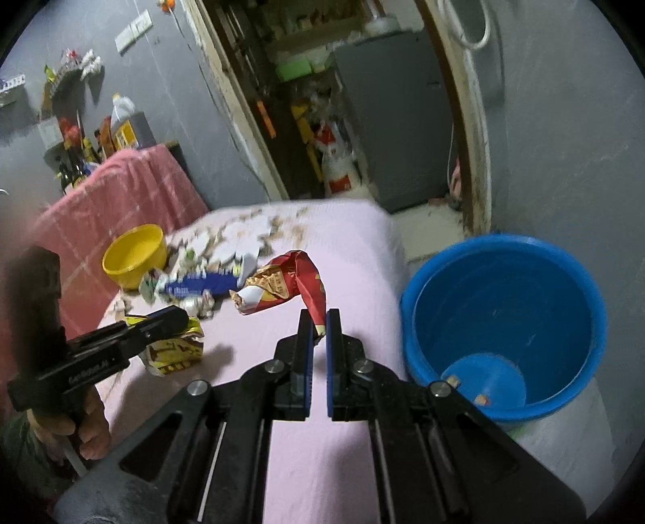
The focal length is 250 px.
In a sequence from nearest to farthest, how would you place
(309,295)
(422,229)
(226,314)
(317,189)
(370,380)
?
(370,380) → (309,295) → (226,314) → (422,229) → (317,189)

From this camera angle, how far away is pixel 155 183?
0.533 metres

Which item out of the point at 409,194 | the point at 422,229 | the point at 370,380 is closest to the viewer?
the point at 370,380

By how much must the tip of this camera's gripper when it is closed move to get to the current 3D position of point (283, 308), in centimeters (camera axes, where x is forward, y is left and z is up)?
(11.1, 3.6, -1.5)

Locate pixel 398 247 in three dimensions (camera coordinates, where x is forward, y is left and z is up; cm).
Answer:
(36.7, -12.4, 1.3)

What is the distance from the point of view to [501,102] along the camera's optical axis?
0.512m

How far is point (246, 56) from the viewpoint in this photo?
3.608 feet

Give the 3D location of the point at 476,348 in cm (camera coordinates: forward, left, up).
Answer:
(39.9, -31.8, -18.5)

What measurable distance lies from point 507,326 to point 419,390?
1.383ft

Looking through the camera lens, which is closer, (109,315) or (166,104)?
(109,315)

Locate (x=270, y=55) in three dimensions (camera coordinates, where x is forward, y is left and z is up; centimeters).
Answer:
(141.9, 36.9, 155.5)

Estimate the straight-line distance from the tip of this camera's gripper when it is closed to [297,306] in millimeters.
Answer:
111

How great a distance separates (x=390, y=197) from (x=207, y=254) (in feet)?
3.338

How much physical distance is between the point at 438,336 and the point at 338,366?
0.356 metres

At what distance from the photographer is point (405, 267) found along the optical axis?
367 mm

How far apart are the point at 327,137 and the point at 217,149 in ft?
3.205

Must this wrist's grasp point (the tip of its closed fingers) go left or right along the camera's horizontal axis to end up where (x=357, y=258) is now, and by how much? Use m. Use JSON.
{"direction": "right", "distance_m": 0.042}

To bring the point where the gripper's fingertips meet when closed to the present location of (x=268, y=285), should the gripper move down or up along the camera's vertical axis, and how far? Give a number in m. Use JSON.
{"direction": "up", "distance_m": 0.021}

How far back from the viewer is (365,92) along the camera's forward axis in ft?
2.843

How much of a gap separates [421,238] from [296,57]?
165.9cm

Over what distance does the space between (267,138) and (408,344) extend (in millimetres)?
764

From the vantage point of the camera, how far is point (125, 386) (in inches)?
7.75

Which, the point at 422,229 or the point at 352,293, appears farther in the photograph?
the point at 422,229

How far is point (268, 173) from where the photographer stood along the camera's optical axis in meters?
0.754

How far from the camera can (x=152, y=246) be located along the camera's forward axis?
0.425m

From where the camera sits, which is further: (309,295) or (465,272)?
(465,272)

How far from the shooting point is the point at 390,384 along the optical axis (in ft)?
0.221
